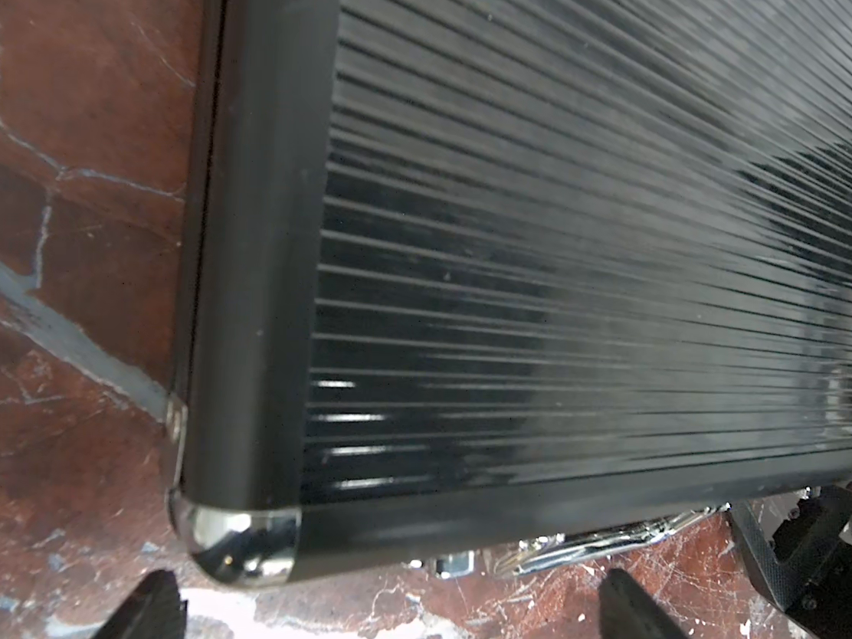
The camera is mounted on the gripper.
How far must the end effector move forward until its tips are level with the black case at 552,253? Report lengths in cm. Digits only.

4.1

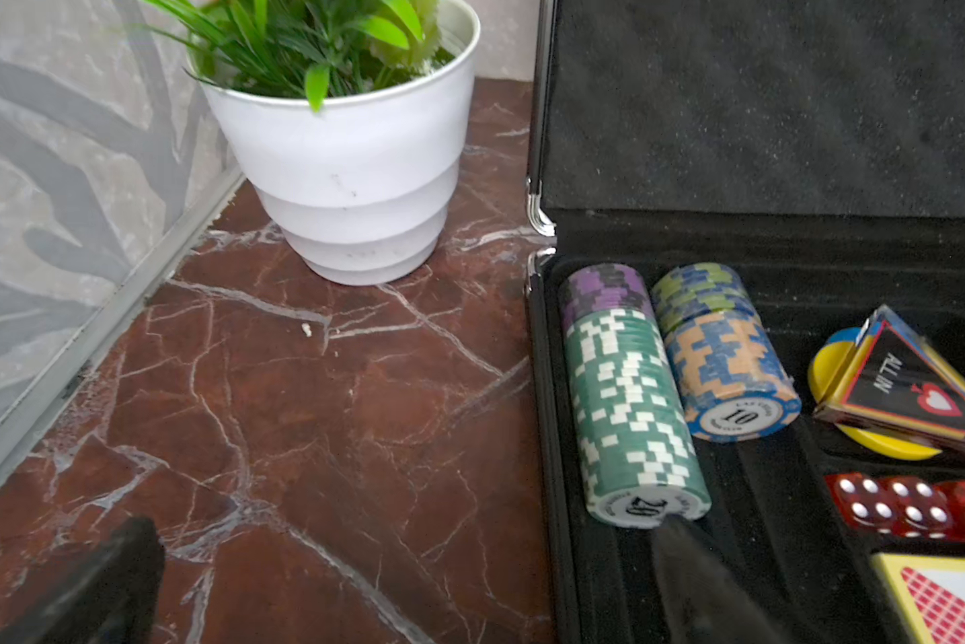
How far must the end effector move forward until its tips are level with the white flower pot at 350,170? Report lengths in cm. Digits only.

12.1

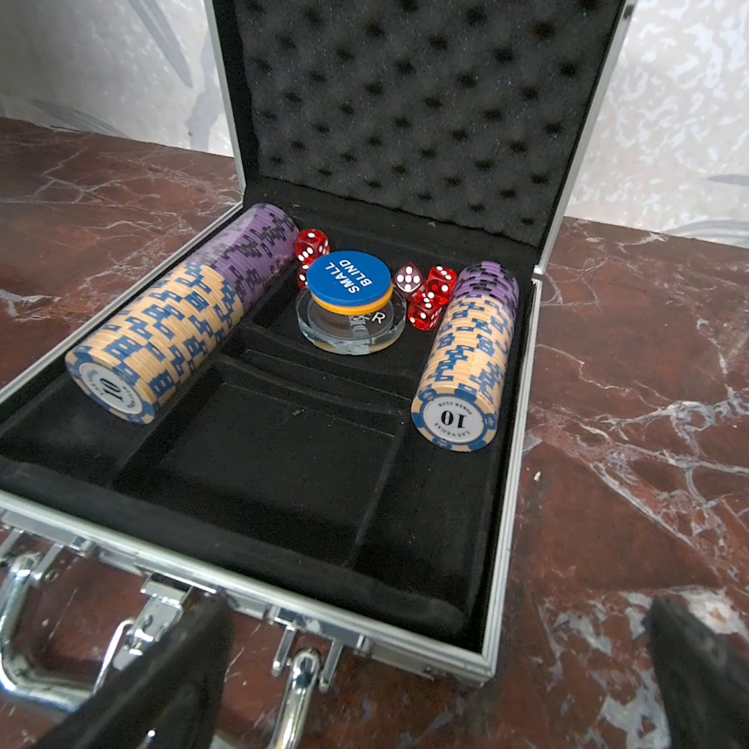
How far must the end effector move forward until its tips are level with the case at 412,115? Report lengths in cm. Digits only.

21.3

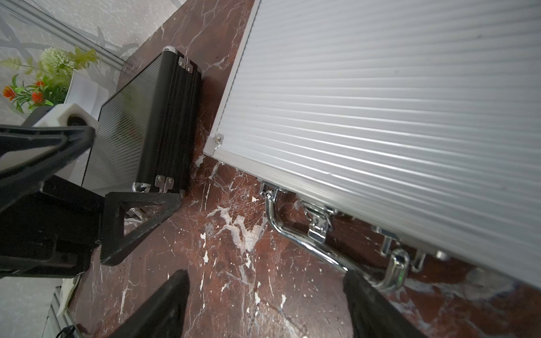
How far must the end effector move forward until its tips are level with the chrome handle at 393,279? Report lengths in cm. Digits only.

1.1

